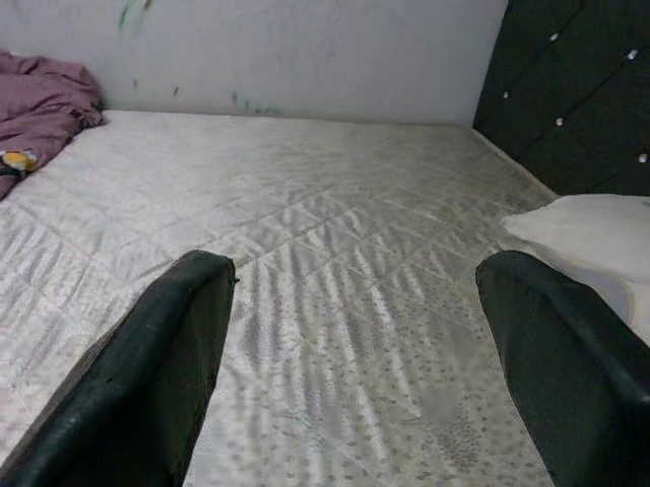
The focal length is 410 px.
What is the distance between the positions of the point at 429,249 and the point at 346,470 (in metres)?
0.458

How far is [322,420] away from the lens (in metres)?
0.478

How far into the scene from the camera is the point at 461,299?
0.678m

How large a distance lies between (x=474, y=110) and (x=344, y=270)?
0.974 m

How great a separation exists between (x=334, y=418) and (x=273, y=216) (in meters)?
0.450

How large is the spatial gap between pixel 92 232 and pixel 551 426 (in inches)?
31.72

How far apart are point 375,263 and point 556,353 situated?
667 mm

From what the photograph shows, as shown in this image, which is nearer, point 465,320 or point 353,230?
point 465,320

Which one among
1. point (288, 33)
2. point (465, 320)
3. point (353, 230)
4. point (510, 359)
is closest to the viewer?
point (510, 359)

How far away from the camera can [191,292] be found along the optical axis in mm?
77

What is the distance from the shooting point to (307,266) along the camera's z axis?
2.334 ft

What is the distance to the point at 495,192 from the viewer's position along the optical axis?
102.0 centimetres

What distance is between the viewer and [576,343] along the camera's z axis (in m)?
0.068

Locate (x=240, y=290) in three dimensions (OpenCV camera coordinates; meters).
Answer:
(-0.133, 0.081, 0.645)

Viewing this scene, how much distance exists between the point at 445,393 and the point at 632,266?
0.318 meters

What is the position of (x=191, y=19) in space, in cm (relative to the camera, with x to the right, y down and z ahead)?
(-38.4, -62.6, 117.7)

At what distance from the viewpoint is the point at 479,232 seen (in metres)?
0.859

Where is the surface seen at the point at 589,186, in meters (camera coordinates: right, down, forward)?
(0.606, -0.121, 0.948)

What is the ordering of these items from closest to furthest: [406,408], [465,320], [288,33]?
1. [406,408]
2. [465,320]
3. [288,33]

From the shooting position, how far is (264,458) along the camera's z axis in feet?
1.435

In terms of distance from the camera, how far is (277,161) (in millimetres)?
1048

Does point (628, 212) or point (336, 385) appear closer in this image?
point (336, 385)

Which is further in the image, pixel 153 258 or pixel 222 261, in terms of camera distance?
pixel 153 258
